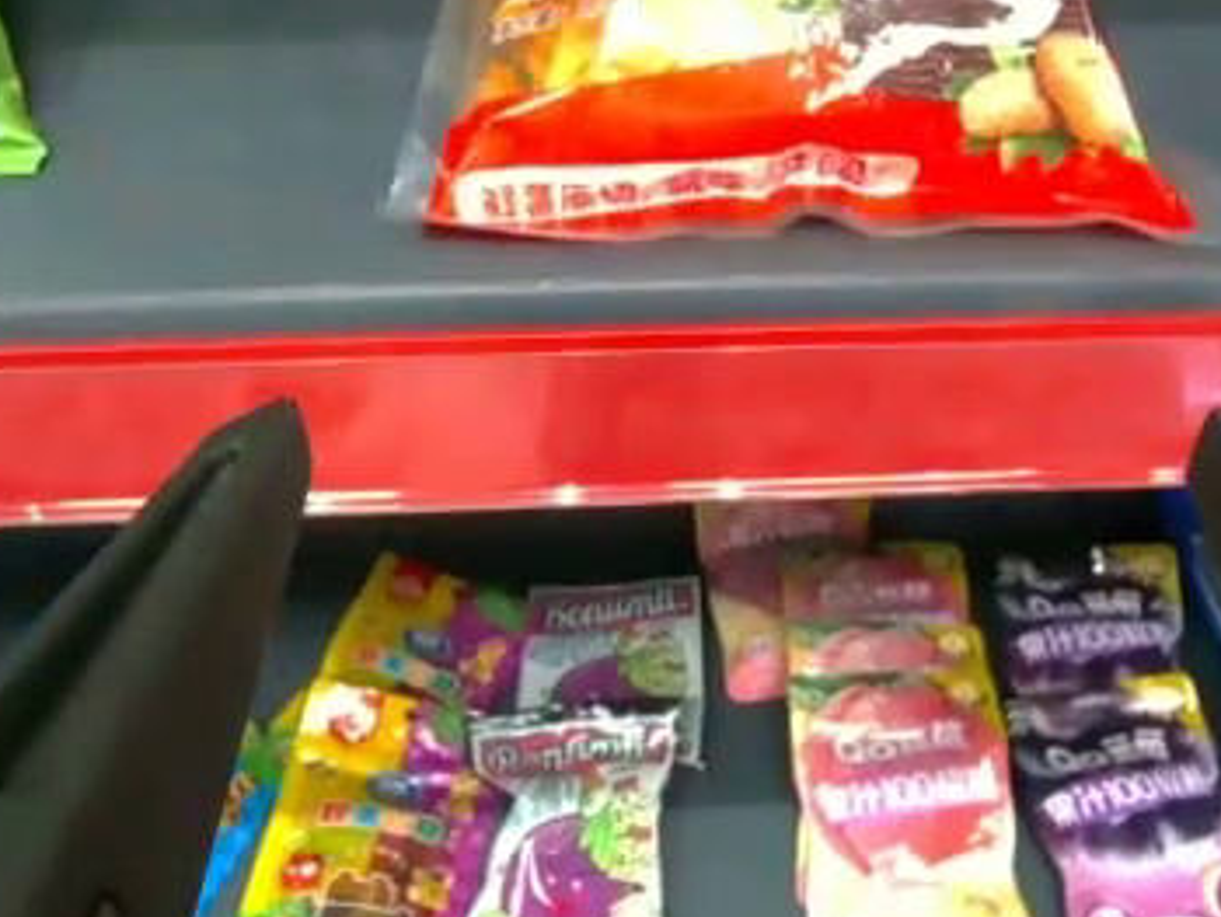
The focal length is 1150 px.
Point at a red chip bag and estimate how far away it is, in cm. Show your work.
Position in the image: (769, 36)
Opposite edges: (437, 45), (1104, 45)
Size in the image = 1104 - 437 = 667 px
Real size: about 15.4 cm
Depth = focal length * real size / size in the image = 1150 * 15.4 / 667 = 26.6 cm
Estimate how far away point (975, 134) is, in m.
0.255
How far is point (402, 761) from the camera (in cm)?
61.0
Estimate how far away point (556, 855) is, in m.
0.567
